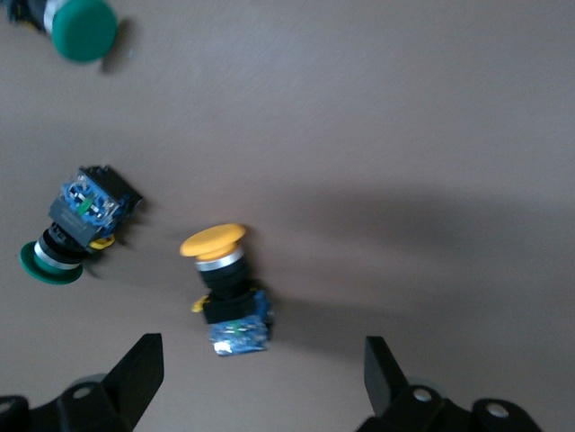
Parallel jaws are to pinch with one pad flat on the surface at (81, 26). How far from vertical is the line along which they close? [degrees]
82°

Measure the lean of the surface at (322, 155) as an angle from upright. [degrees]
90°

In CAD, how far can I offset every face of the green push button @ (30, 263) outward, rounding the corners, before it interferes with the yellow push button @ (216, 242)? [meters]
0.087 meters

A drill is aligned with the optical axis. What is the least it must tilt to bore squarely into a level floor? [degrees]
16°

